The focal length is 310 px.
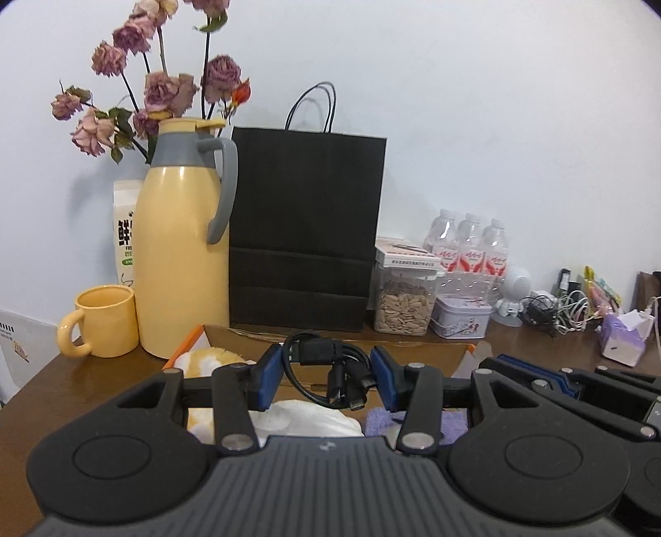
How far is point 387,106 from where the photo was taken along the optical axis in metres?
0.541

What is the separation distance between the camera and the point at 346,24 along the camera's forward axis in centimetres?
48.2

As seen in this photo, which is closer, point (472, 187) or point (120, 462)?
point (120, 462)

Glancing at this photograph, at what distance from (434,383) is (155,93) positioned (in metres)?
0.448

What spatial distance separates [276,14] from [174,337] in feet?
2.102

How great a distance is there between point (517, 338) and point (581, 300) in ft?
0.828

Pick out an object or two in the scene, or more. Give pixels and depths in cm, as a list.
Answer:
- black paper bag (307, 231): 49.2 cm
- box (423, 353): 35.2 cm

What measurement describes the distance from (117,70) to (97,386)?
481mm

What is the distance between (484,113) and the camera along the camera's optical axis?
21.63 inches

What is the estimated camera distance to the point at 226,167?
31.4cm

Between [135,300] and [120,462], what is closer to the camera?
[120,462]

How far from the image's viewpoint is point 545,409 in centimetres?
6.0

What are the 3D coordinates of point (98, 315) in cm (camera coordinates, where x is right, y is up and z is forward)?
(-30.0, -5.2, 31.8)

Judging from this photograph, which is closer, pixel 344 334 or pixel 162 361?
pixel 162 361

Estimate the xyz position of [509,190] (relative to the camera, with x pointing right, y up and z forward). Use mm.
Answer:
(413, 196, 600)

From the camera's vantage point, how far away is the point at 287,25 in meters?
0.476

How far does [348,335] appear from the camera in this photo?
514mm

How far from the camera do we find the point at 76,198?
0.537 meters
